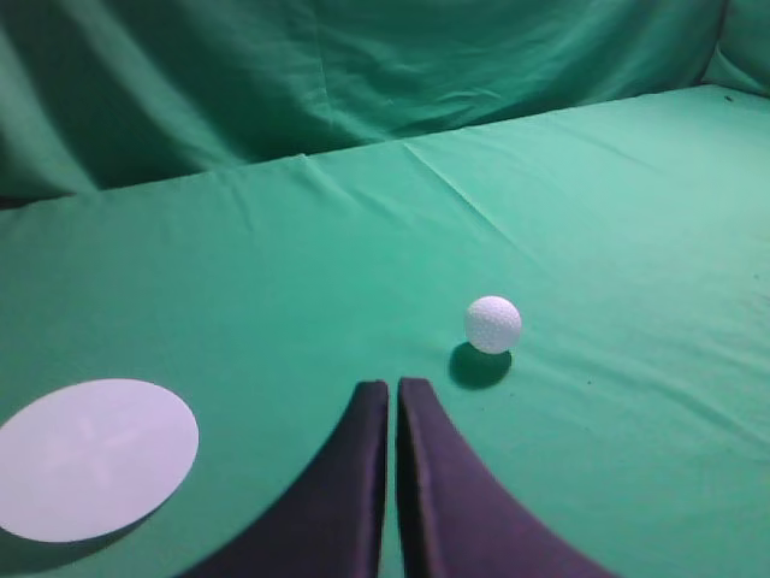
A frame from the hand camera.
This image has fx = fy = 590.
> From where this photo was taken, how far away is the round white plate @ column 98, row 452? No need to be exact.
around 14 in
> Planning a pinch grasp: is the ball @ column 493, row 319 narrower than the 4 in finger gap?
yes
> Distance of the round white plate @ column 98, row 452 relative to the ball @ column 493, row 319? No need to be exact.
around 10 in
